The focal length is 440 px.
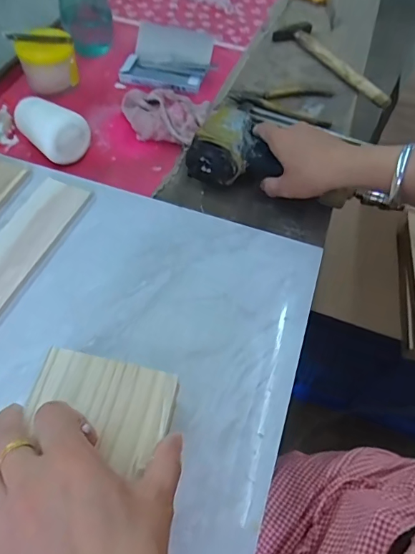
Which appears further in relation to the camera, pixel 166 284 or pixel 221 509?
pixel 166 284

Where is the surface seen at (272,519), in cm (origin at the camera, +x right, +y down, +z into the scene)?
(5.6, 20.8, 37.5)

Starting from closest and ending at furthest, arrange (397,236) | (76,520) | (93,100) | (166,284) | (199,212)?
1. (76,520)
2. (166,284)
3. (199,212)
4. (93,100)
5. (397,236)

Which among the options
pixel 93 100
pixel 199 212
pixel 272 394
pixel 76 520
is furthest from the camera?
pixel 93 100

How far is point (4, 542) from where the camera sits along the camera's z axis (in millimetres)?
232

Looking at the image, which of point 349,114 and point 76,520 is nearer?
point 76,520

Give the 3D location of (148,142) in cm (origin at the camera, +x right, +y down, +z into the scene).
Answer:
(-8.0, -18.2, 59.1)

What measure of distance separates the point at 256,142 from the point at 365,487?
38.7 cm

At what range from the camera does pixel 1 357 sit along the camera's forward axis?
38.5 centimetres

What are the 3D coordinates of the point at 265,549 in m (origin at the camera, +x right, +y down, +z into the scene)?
(0.048, 0.224, 0.360)

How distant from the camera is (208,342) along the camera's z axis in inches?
16.32

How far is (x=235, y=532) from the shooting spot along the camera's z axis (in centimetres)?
33.0

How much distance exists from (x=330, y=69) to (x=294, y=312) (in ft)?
1.536

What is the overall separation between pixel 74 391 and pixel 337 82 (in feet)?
2.032

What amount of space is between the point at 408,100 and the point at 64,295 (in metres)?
0.692

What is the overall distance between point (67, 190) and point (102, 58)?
0.338 meters

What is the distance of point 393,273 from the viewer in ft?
2.599

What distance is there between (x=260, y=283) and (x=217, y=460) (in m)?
0.180

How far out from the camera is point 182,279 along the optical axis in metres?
0.450

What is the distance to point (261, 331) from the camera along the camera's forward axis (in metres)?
0.422

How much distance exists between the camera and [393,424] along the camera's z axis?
100.0cm

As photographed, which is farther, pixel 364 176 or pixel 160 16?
pixel 160 16

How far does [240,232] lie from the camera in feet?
1.625
